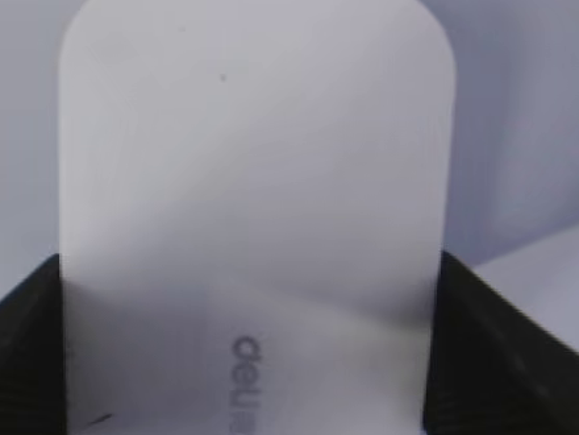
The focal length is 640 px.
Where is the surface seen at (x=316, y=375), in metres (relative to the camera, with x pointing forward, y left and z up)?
(0.109, -0.004, -0.025)

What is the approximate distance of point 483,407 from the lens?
3.60 inches

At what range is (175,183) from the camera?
0.098m

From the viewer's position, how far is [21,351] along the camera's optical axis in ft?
0.285

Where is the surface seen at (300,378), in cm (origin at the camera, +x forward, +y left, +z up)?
(10.9, -0.2, -2.6)

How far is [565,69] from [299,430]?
0.285 ft

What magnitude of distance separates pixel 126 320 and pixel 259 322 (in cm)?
2.1

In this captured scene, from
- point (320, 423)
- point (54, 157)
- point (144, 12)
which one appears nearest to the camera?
point (144, 12)

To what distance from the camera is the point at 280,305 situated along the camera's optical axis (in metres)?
0.105

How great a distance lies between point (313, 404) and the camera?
110 mm

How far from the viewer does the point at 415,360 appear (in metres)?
0.109

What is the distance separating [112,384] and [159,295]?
18 millimetres

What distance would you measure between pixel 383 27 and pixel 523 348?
0.157ft

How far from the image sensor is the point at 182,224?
100 mm

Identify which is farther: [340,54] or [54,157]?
[54,157]

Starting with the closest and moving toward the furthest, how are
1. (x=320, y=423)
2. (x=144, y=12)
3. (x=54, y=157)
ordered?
(x=144, y=12)
(x=320, y=423)
(x=54, y=157)

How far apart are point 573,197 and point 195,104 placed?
89 millimetres

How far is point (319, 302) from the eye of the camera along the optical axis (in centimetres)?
10.5

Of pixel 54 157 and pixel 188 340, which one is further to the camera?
pixel 54 157

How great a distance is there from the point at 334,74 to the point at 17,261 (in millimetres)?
88

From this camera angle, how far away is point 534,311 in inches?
5.98

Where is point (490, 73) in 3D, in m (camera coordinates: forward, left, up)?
(0.132, -0.041, 0.029)

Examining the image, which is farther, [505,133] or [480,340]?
[505,133]
